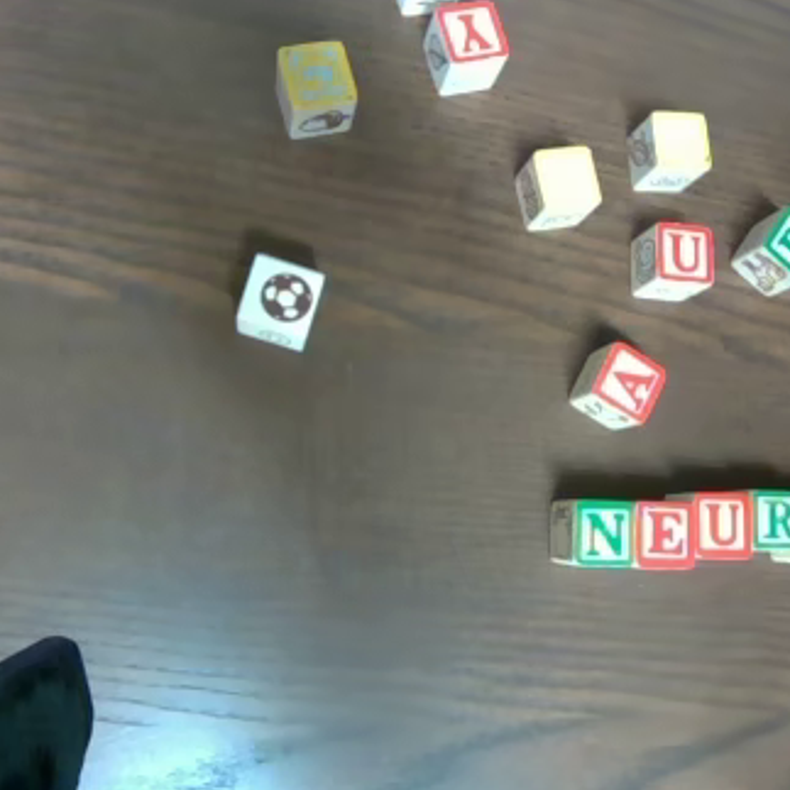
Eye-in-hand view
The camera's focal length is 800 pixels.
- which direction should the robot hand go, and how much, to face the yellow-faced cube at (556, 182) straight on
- right: 1.9 inches; up: 0.1 inches
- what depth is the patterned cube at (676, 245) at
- around 15.3 inches
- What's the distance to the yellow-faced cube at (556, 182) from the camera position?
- around 14.8 inches
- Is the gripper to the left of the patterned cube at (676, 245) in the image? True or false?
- true
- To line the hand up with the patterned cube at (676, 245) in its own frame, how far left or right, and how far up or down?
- right: 4.2 inches; down: 1.1 inches
